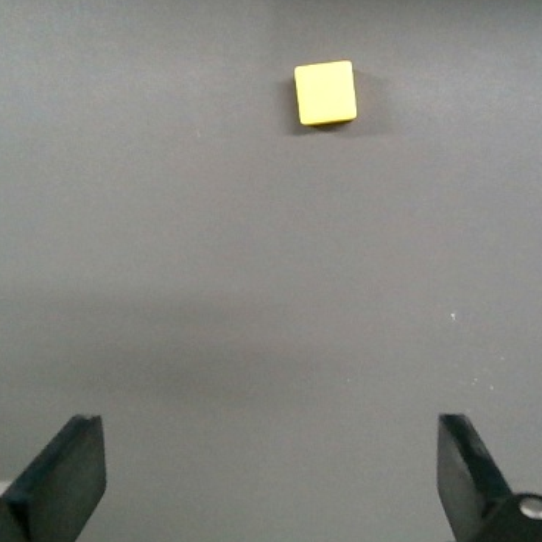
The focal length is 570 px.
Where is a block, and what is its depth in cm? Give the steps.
Pixel: (326, 93)
Edge pixels: (322, 62), (329, 125)
Apparent size = √((329 - 322)² + (125 - 62)²) = 63 px
True size ≈ 5.4 cm
Distance = focal length × true size / apparent size = 570 × 5.4 / 63 = 48.9 cm
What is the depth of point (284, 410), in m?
0.594
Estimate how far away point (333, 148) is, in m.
0.553
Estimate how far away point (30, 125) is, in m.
0.571
